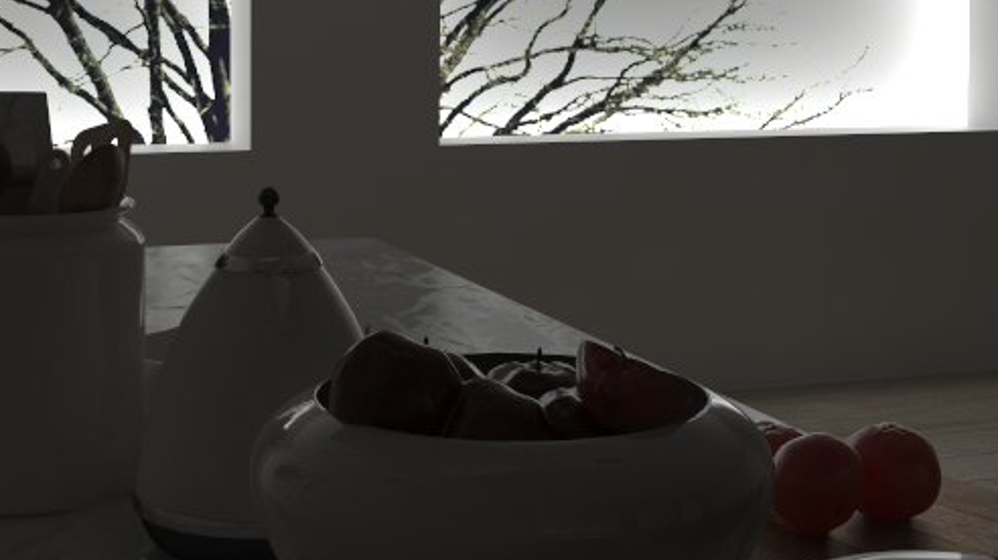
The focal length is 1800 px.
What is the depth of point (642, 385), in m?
0.880
